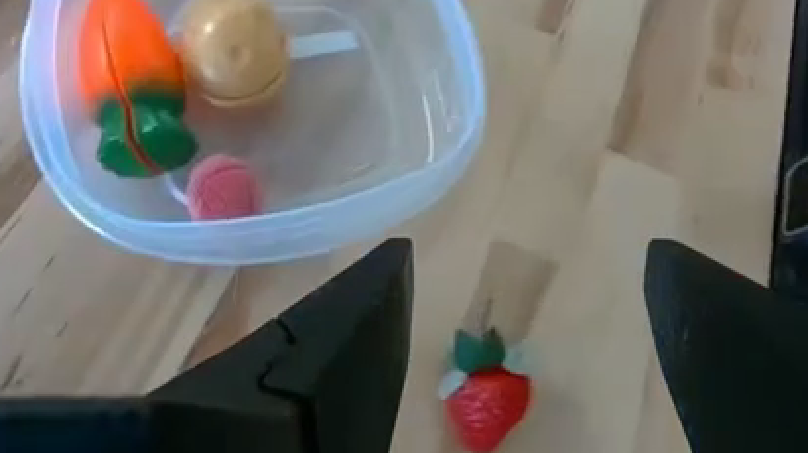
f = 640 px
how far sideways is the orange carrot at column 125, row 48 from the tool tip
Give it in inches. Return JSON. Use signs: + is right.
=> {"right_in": -6.0}
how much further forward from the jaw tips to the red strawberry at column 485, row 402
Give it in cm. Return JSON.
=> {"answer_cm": 10.0}
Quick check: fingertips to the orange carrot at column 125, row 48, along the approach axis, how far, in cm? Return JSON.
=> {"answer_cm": 15.2}
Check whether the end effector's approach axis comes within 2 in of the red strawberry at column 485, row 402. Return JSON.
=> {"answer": false}
